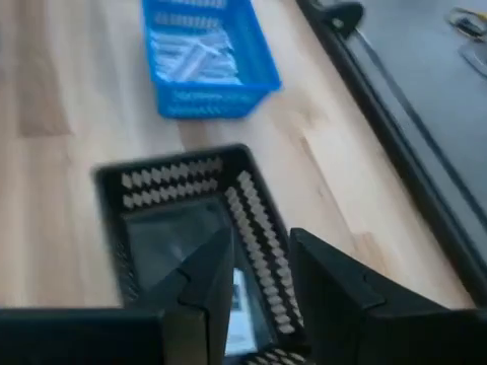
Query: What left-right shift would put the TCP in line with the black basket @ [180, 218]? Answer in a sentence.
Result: The lateral shift required before the jaws line up with the black basket @ [180, 218] is 5.1 centimeters left.
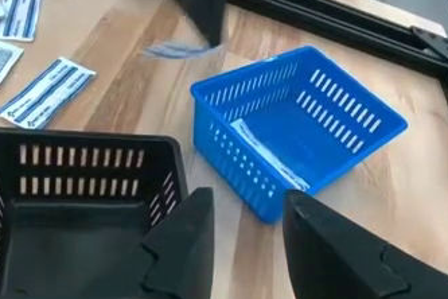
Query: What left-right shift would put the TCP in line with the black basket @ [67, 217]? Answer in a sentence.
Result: The lateral shift required before the jaws line up with the black basket @ [67, 217] is 10.0 centimeters left.
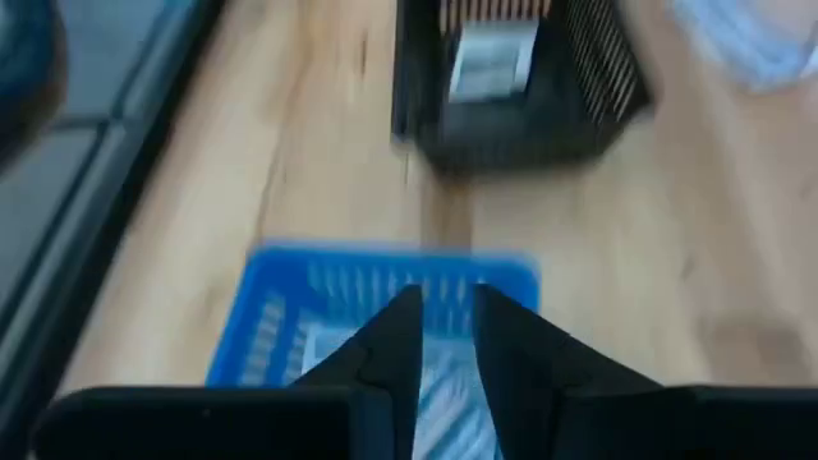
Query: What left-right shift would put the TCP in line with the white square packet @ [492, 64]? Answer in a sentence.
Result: The lateral shift required before the jaws line up with the white square packet @ [492, 64] is 4.0 centimeters right.
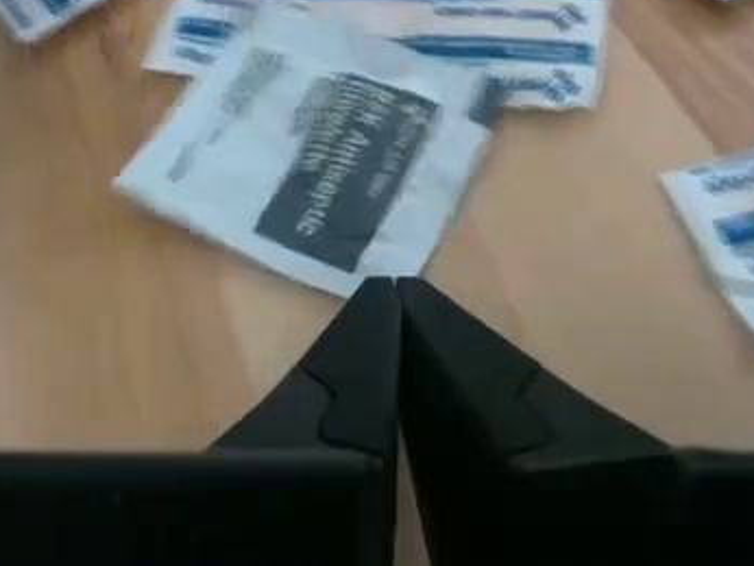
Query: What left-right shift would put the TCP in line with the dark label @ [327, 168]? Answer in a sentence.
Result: The lateral shift required before the jaws line up with the dark label @ [327, 168] is 1.1 centimeters left.
